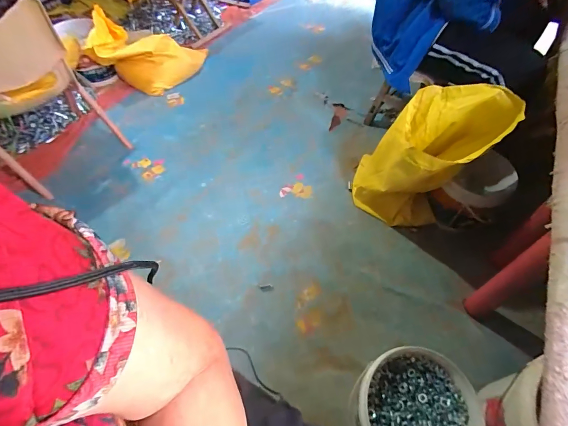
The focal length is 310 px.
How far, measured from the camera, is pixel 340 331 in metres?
0.790

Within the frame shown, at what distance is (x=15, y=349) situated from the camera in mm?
144

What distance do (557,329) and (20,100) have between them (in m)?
1.288

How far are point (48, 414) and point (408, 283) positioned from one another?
82.9cm

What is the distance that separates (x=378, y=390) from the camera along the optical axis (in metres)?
0.570

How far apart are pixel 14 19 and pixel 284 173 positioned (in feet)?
2.585

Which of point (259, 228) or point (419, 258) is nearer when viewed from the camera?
point (419, 258)

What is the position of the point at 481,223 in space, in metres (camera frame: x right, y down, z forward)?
(0.560, 0.029, 0.849)

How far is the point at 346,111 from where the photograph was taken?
131.1 centimetres

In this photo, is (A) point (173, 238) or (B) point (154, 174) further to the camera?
(B) point (154, 174)

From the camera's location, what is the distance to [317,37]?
5.504ft

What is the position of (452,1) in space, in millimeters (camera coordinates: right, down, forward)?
(399, -500, 722)

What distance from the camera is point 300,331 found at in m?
0.797

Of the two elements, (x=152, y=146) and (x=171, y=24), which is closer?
(x=152, y=146)

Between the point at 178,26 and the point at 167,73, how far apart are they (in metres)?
0.410

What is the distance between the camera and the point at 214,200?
1061 millimetres

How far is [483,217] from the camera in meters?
0.840

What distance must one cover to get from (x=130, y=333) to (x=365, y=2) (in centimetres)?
208.3

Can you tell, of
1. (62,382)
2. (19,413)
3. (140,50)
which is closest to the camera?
(19,413)

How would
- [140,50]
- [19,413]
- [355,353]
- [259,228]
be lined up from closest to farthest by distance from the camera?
[19,413] < [355,353] < [259,228] < [140,50]

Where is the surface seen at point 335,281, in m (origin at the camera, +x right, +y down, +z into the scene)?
(0.144, 0.191, 0.854)

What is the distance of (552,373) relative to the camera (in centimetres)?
27.8

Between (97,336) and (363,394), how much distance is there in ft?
1.711
